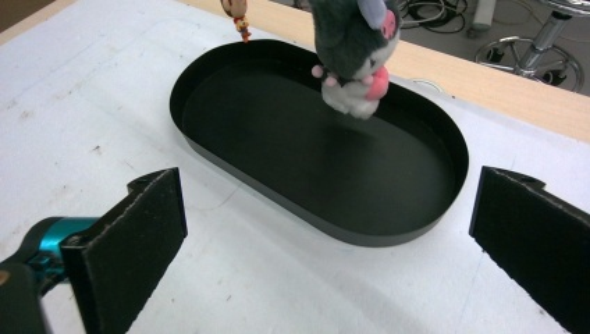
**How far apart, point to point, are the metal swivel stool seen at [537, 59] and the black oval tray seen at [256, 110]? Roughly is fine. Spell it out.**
One hundred three centimetres

